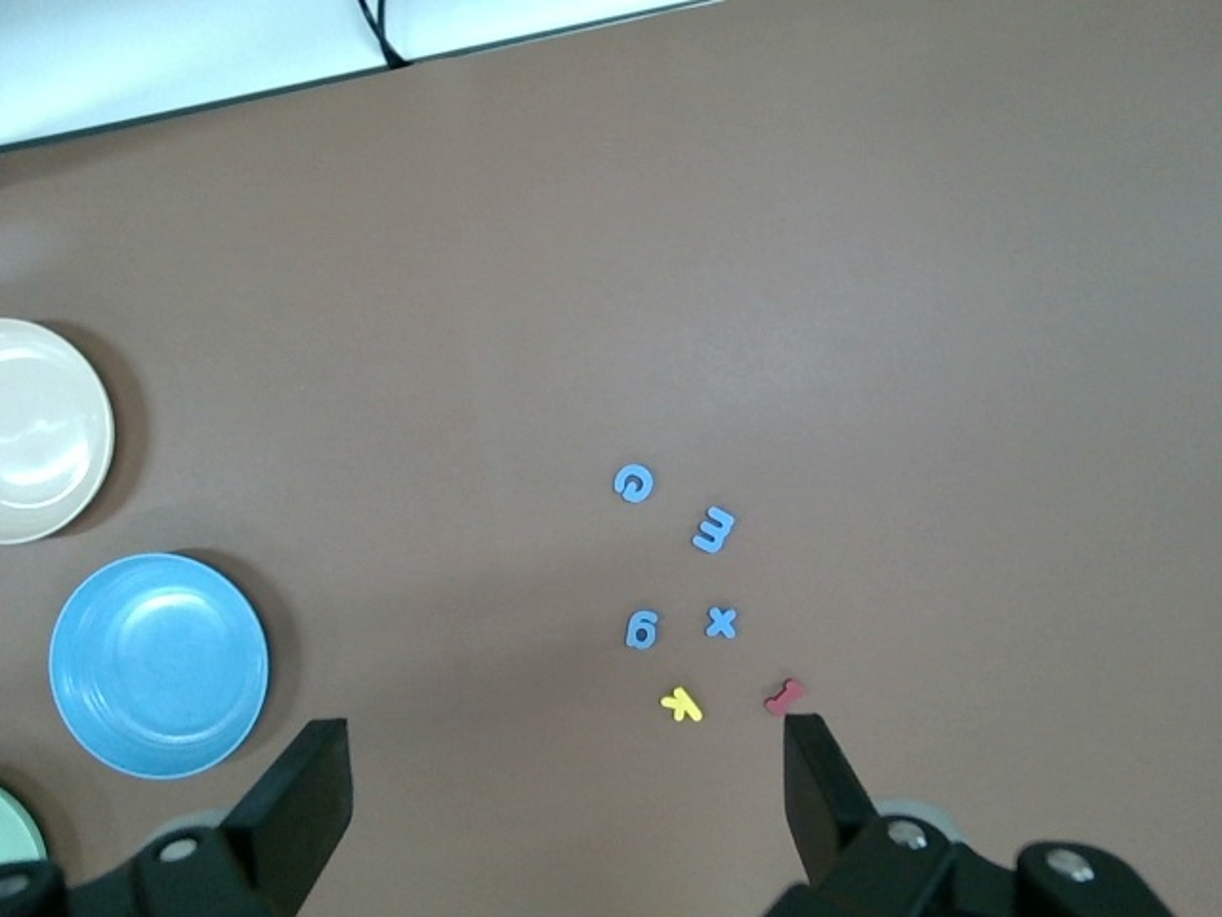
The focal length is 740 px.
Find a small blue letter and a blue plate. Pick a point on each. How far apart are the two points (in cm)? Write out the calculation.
Small blue letter: pixel (715, 530), depth ≈ 62.9 cm
Blue plate: pixel (159, 644), depth ≈ 65.6 cm
Gap in the image plane ≈ 50.4 cm
Depth gap = 65.6 - 62.9 = 2.7 cm
Total distance = √(gap in the image plane² + depth gap²) = √(50.4² + 2.7²) = 50.5 cm
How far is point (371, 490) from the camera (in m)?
0.648
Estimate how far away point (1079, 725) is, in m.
0.614
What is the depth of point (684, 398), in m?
0.630
